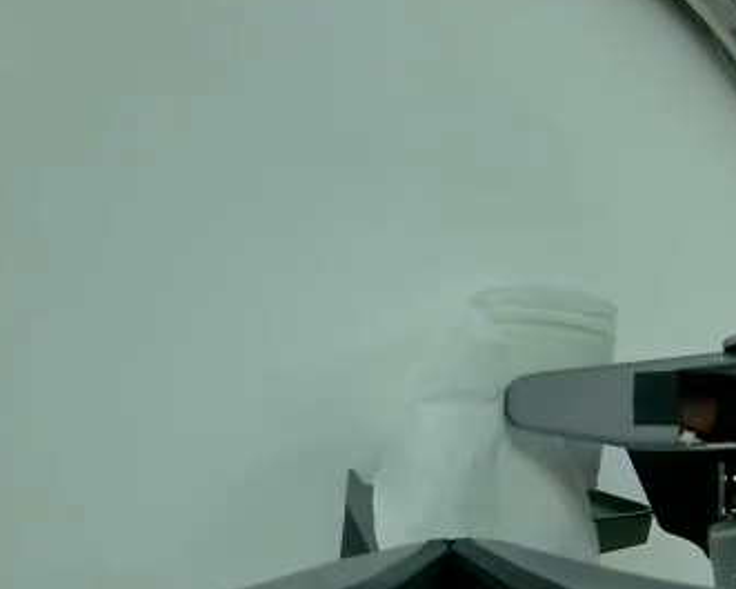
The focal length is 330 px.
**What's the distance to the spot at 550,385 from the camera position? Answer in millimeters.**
117 millimeters

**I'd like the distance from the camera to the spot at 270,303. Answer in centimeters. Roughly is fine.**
20 centimeters

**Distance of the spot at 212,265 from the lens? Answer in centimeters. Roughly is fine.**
20 centimeters

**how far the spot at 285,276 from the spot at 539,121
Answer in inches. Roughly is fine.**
11 inches

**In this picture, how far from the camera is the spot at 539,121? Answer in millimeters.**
296 millimeters

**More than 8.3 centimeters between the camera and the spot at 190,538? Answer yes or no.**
yes

